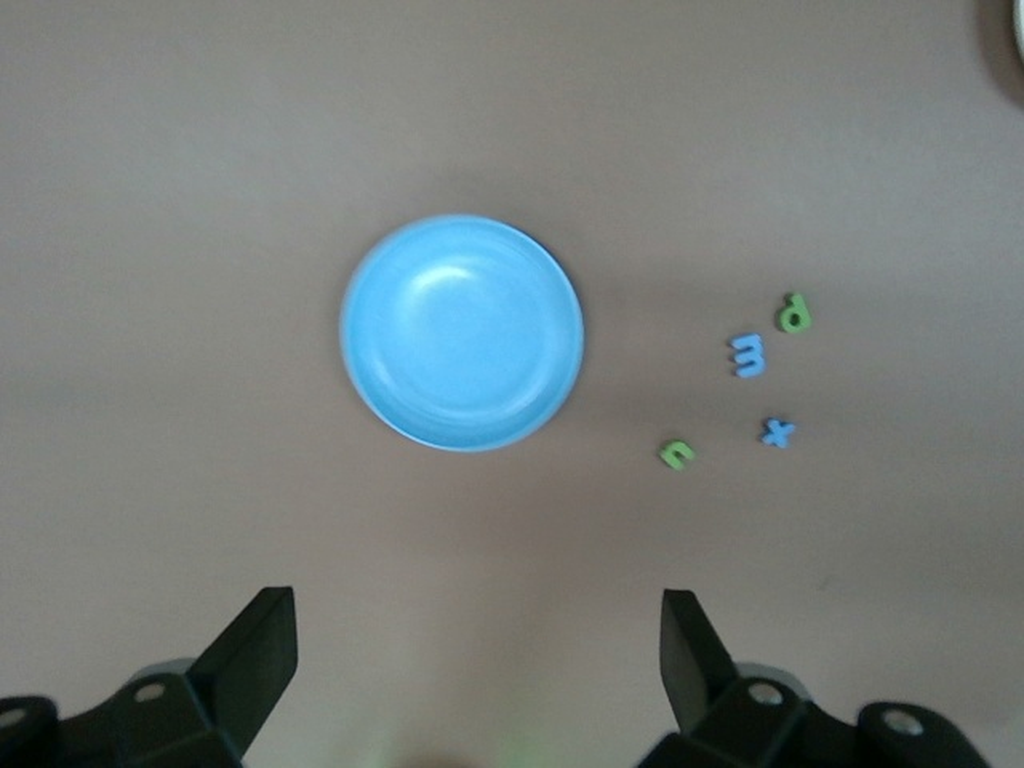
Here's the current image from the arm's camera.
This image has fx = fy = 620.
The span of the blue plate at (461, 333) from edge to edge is 20.2 cm.
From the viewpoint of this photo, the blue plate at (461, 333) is 54.0 cm away.
